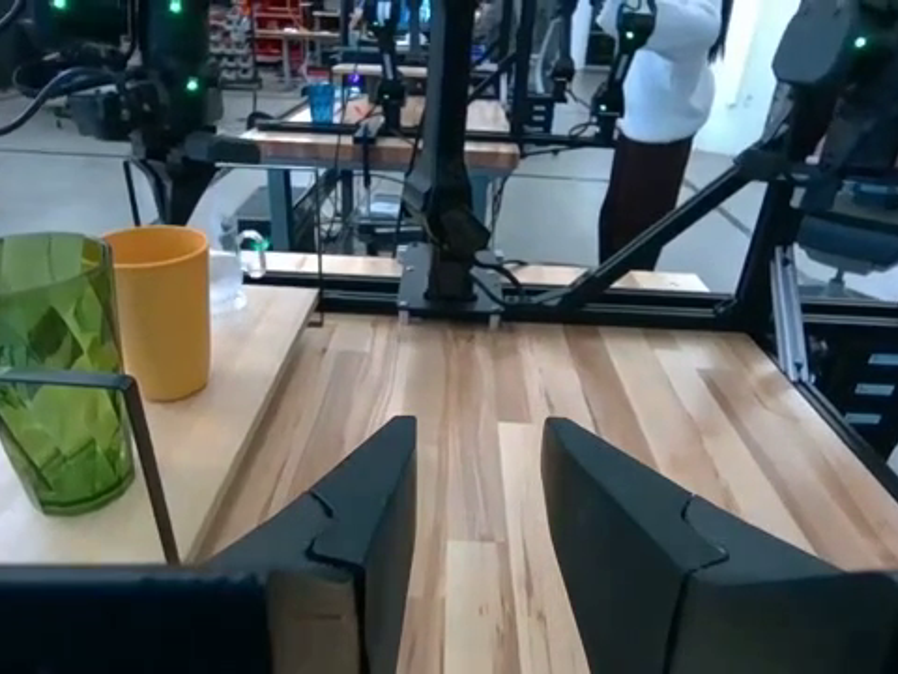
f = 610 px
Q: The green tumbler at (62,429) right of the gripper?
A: no
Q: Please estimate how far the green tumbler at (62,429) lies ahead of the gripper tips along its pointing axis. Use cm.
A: ~21.1 centimeters
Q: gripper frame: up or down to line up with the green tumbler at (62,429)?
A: down
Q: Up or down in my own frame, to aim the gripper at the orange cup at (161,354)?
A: down
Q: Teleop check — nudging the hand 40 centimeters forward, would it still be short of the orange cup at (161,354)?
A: no
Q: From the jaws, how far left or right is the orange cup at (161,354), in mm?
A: 217 millimeters to the left
